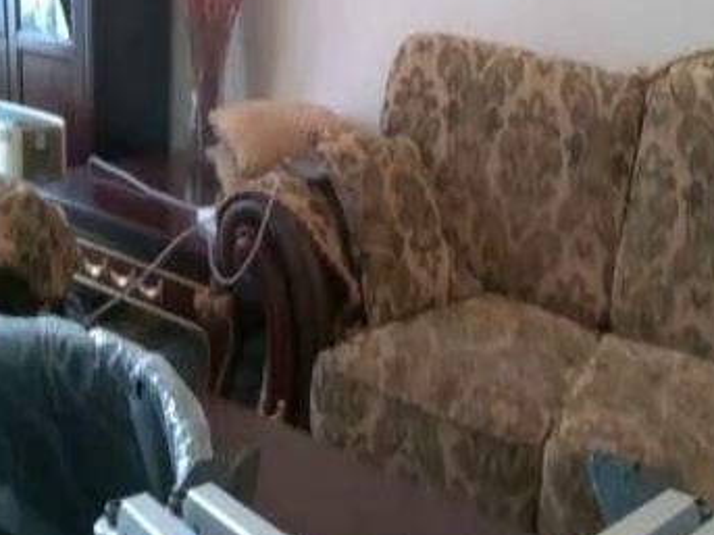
Q1. Between the surface at (x=342, y=186) and the surface at (x=371, y=115), which is further from where the shot was taken? Reply in plain English.
A1. The surface at (x=371, y=115) is further.

Q2. Between the surface at (x=388, y=17) and the surface at (x=600, y=125), which is further from where the shot was taken? Reply in plain English.
A2. The surface at (x=388, y=17) is further.

Q3. Between the surface at (x=454, y=192) and the surface at (x=265, y=279), which is further from where the shot was taken? Reply in plain English.
A3. The surface at (x=454, y=192) is further.

Q4. Depth reading at the surface at (x=625, y=334)? Reply in plain English.
A4. 1.75 m.

